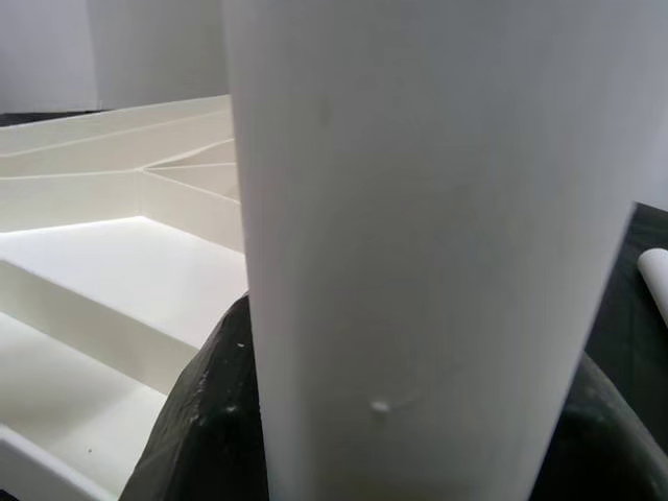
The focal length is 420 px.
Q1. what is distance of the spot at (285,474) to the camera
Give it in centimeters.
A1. 6.1 centimetres.

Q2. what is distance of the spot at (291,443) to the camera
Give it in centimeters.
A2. 5.8 centimetres.

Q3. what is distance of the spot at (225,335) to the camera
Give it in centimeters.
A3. 6.6 centimetres.

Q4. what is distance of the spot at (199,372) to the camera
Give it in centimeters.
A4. 6.2 centimetres.

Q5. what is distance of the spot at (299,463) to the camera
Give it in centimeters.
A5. 5.9 centimetres.

